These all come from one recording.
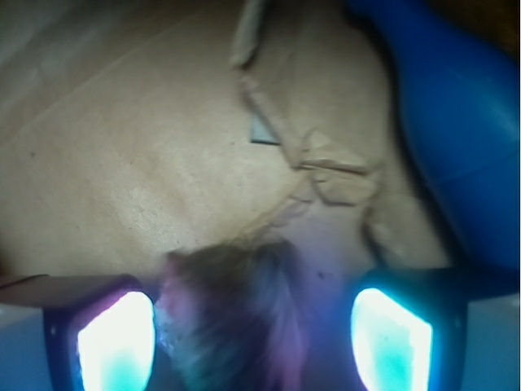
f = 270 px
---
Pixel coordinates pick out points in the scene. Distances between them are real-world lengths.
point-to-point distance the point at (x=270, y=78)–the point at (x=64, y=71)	2.5 inches
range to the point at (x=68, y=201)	2.9 inches
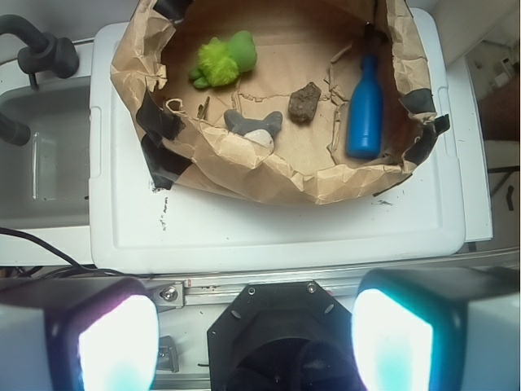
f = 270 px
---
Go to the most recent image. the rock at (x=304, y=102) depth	10.9 inches
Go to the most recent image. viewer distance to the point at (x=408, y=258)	11.1 inches
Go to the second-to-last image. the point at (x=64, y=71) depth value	3.0 inches
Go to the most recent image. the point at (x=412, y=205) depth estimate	11.2 inches
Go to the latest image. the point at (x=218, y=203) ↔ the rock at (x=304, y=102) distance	5.4 inches
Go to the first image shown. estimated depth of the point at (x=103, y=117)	3.0 inches
